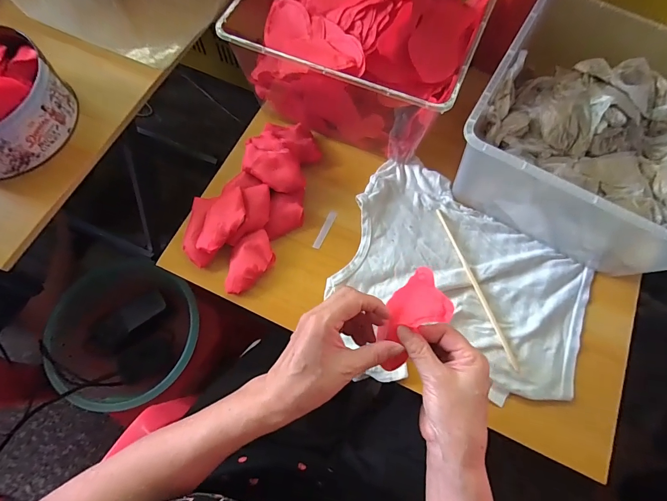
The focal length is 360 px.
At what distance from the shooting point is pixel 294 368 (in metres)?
0.310

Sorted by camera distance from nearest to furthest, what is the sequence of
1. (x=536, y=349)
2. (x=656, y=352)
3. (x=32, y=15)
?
(x=536, y=349) < (x=32, y=15) < (x=656, y=352)

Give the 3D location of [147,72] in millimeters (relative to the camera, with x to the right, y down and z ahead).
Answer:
(-284, -273, 545)

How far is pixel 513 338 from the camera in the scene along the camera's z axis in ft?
1.456

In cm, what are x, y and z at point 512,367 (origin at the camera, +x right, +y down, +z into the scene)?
(21.8, 14.2, 43.3)

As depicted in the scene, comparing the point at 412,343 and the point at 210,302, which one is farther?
the point at 210,302

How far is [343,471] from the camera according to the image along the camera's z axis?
0.426m

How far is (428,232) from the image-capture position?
49.6 centimetres

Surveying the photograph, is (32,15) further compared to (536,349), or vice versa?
(32,15)

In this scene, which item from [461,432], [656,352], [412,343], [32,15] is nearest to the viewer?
[461,432]

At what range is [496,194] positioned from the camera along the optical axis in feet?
1.509

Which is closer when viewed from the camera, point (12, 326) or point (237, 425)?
point (237, 425)

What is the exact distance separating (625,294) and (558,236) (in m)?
0.118

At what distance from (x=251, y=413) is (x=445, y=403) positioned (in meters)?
0.166

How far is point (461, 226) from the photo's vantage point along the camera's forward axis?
0.499m

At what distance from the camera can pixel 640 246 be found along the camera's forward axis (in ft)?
1.406

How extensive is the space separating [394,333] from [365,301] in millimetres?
45

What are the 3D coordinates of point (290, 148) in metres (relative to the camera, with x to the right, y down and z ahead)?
(-0.060, -0.144, 0.504)

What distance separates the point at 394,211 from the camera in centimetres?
50.3

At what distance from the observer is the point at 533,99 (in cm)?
51.4

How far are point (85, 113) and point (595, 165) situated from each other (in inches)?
27.66

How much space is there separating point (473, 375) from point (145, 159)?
3.533ft

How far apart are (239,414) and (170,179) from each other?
99.7 cm
